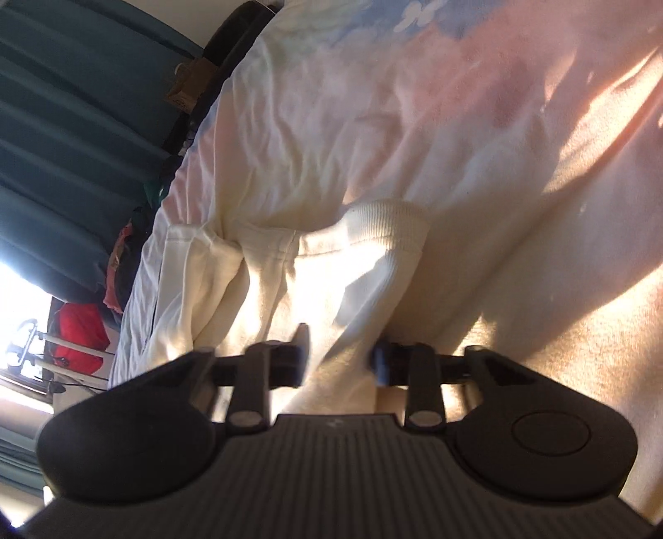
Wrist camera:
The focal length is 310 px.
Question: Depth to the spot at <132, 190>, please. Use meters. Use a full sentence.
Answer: The spot at <132, 190> lies at roughly 1.34 m from the camera.

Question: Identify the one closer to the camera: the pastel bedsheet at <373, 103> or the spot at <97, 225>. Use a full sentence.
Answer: Of the spot at <97, 225> and the pastel bedsheet at <373, 103>, the one nearer the lens is the pastel bedsheet at <373, 103>.

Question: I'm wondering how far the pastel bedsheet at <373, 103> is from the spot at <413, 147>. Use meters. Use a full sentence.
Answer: Going straight from the spot at <413, 147> to the pastel bedsheet at <373, 103> covers 0.08 m.

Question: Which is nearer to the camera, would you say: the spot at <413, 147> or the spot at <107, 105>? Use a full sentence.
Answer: Between the spot at <107, 105> and the spot at <413, 147>, the nearer to the camera turns out to be the spot at <413, 147>.

